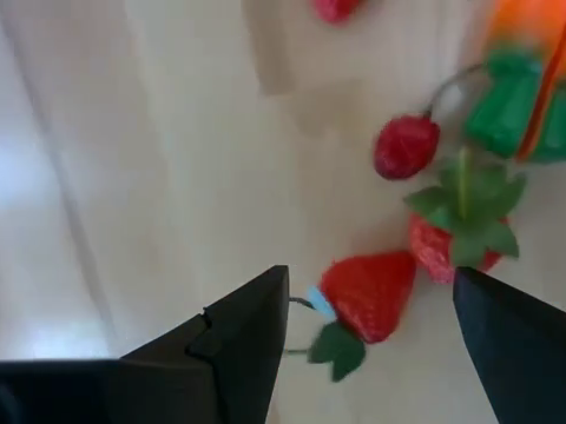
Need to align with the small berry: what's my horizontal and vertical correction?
right: 13 mm, up: 33 mm
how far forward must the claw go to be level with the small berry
35 mm
